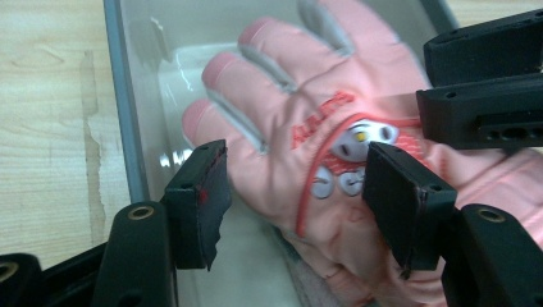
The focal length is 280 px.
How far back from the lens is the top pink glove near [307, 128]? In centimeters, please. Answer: Close to 9.6 cm.
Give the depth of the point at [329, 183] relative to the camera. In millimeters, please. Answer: 95 mm, roughly.
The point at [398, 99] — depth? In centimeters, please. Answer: The point at [398, 99] sits about 9.8 cm away.
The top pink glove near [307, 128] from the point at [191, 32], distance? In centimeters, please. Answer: Roughly 15.7 cm.
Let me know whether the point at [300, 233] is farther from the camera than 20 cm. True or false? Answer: false
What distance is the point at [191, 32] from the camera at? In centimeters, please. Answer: Roughly 20.8 cm.
